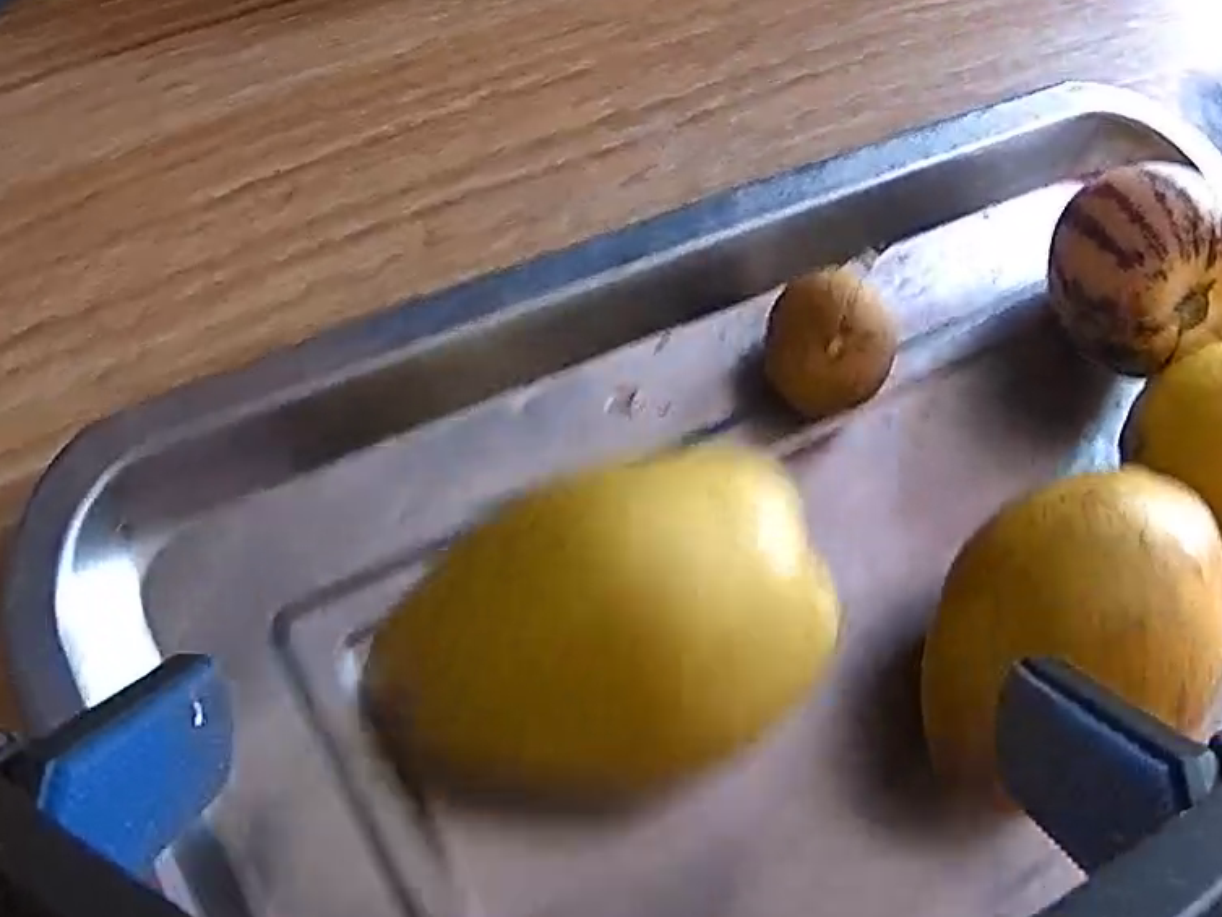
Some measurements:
> Counting objects from the left edge of the photo, would the striped melon be counted before the small brown fruit at pixel (828, 341)?
No
> If you sort the small brown fruit at pixel (828, 341) and the striped melon by negative x ascending, which is at index 0, the striped melon or the small brown fruit at pixel (828, 341)?
The striped melon
> Which way should the camera pan to bring the steel tray at pixel (151, 455) to the middle of the frame: left or right?
Left
> With a gradient filter shading the lower part of the frame, which of the blurred yellow fruit at pixel (606, 617) or the striped melon receives heavier shading?
The blurred yellow fruit
